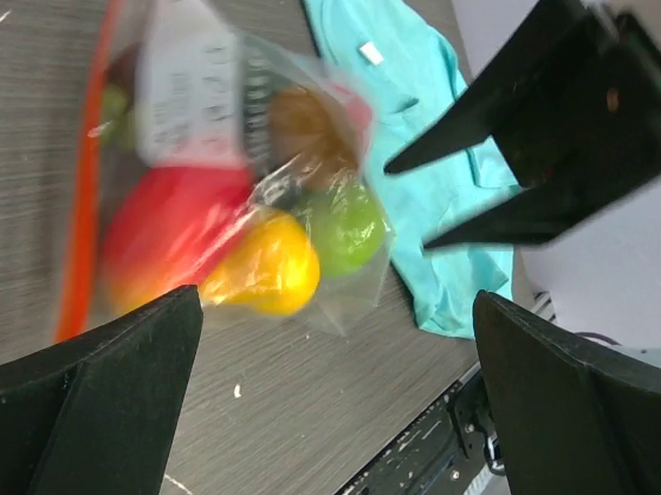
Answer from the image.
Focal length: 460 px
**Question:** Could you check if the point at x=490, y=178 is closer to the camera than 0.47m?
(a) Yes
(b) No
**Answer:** (b) No

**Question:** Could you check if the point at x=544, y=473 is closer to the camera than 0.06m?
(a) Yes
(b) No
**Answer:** (b) No

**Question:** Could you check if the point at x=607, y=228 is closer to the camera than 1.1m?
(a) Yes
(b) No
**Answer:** (a) Yes

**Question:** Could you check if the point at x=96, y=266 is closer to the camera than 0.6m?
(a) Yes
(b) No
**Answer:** (a) Yes

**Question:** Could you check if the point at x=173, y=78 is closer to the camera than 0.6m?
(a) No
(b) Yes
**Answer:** (b) Yes

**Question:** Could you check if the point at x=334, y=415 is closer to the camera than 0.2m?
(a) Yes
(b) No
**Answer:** (b) No

